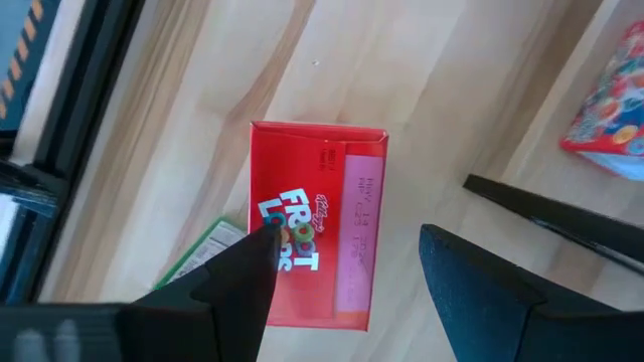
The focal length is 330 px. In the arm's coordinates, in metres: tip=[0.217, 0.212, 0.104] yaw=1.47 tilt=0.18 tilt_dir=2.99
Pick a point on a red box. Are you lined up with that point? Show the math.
Red box: at (316, 161)
Spot straight below the gripper: (354, 240)
Gap right in the image ≈ -0.012 m
Gap up in the image ≈ 0.027 m
Image right, in the arm's axes = (cos(yaw), sin(yaw)) = (cos(1.47), sin(1.47)) = (0.101, 0.995)
Image up, in the arm's axes = (-sin(yaw), cos(yaw)) = (-0.995, 0.101)
Move = gap right × image right + gap up × image up = -0.012 × (0.101, 0.995) + 0.027 × (-0.995, 0.101) = (-0.028, -0.009) m
New position = tip + move = (0.217, 0.212) + (-0.028, -0.009) = (0.189, 0.203) m
Length of the move = √((-0.028)² + (-0.009)²) = 0.029 m
Lined up (within 0.02 m)? 0.029 ≥ 0.02, so no
